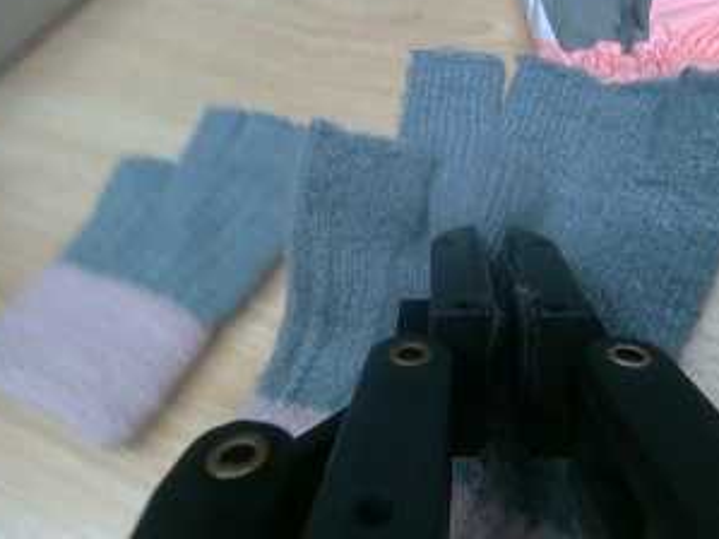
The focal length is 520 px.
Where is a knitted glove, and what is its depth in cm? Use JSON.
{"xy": [87, 350], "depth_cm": 18.8}
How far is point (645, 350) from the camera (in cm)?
7.2
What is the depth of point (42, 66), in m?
0.317
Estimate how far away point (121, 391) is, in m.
0.181
